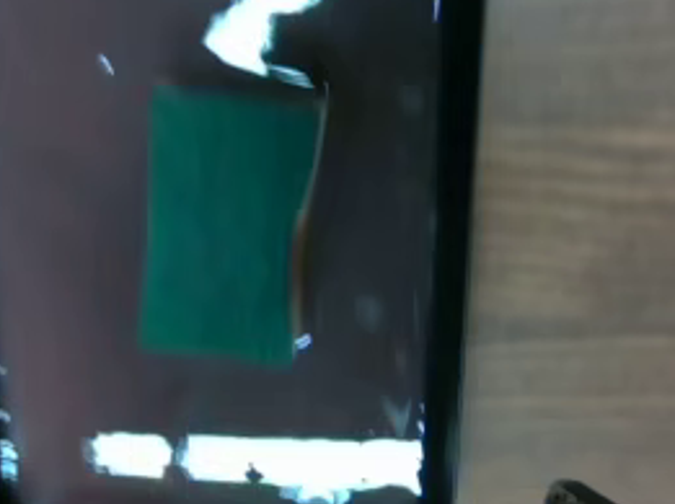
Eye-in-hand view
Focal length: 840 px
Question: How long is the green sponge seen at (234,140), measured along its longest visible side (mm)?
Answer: approx. 89 mm

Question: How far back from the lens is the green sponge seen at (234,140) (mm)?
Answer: approx. 268 mm

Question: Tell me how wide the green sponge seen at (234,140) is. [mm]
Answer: approx. 50 mm

